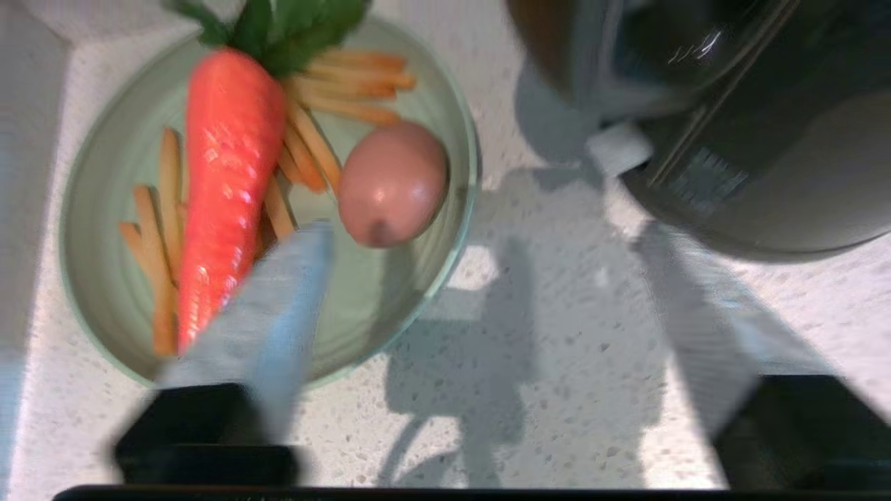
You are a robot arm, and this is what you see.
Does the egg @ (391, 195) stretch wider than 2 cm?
yep

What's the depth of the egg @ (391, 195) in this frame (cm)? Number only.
18.5

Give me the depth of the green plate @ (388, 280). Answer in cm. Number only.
21.6

